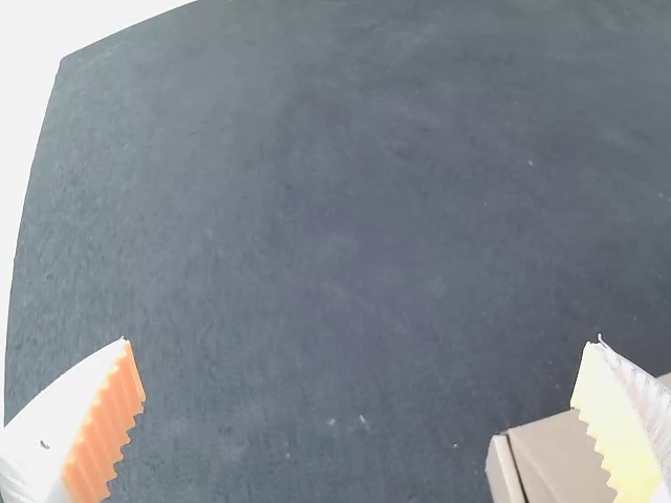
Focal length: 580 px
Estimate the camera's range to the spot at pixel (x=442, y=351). Approximately 37.5cm
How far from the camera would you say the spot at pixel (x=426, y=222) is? Approximately 43.4cm
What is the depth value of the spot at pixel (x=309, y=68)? Approximately 56.2cm
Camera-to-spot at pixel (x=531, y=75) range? Approximately 51.3cm
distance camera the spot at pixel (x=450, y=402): Approximately 35.5cm
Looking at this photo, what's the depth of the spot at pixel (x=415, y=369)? Approximately 37.1cm
